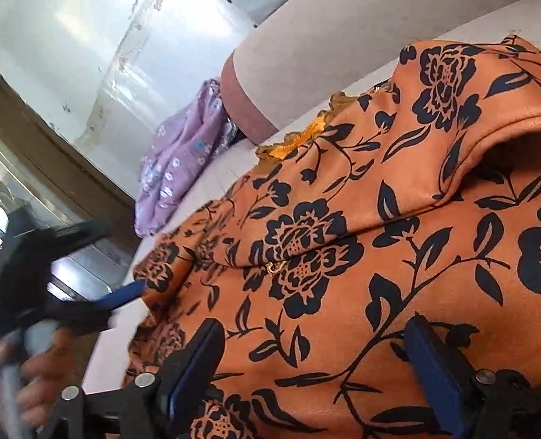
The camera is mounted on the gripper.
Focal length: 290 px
1. please estimate depth for the surface at (x=365, y=419)
(in cm) A rough figure will do.
8
2. How far back from the lens is the purple garment located at (x=181, y=156)? (in cm) A rough figure will do.
69
3. Tell me if the surface at (x=226, y=124) is beyond 36 centimetres from the camera.
yep
4. From the camera, how far is the surface at (x=296, y=62)? (in cm) A rough figure will do.
48
5. Which is farther from the spot the photo was taken from, the surface at (x=396, y=15) or the surface at (x=187, y=145)?
surface at (x=187, y=145)
6. How much more remote from the camera is the surface at (x=208, y=40) than the surface at (x=374, y=66)? (in cm) A rough figure will do.
35
7. Can you estimate how far the surface at (x=296, y=62) is from the purple garment located at (x=181, y=156)? (in cm) A rough figure will do.
36
